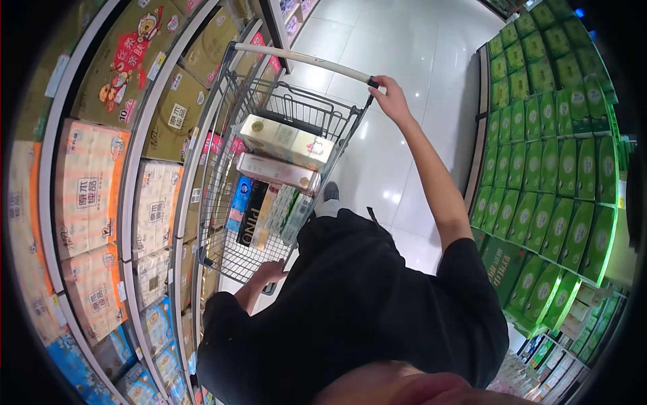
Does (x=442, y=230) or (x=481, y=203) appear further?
(x=481, y=203)

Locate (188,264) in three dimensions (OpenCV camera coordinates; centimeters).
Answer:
(-79.1, 37.0, 96.9)

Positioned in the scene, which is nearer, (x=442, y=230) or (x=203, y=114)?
(x=442, y=230)

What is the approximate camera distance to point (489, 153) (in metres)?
1.16

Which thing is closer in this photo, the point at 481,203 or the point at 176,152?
the point at 176,152

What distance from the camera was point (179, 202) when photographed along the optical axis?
779 mm

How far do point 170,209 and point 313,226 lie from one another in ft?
2.17

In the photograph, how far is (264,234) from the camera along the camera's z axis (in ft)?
3.06

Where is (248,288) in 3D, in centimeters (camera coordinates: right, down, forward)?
(-22.0, 25.2, 52.7)

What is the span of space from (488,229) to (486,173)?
1.347 feet

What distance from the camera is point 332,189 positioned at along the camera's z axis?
1.42 m

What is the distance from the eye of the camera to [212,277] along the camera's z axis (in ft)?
4.02

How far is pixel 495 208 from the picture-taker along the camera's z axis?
1.02 meters

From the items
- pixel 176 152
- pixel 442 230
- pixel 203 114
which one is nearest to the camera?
pixel 442 230

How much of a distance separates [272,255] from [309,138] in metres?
0.60

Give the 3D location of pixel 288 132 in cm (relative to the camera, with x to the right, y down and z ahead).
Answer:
(-13.6, -24.3, 71.8)

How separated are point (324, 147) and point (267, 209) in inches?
16.30

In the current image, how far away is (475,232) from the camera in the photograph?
1163 mm

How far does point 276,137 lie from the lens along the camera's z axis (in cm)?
70.8

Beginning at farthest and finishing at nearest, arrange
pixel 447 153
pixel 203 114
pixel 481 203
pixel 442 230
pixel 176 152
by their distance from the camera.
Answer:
1. pixel 447 153
2. pixel 481 203
3. pixel 203 114
4. pixel 176 152
5. pixel 442 230

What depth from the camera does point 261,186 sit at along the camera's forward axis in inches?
37.24

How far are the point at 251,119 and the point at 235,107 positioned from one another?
406 millimetres

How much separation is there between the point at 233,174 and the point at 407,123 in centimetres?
106.5
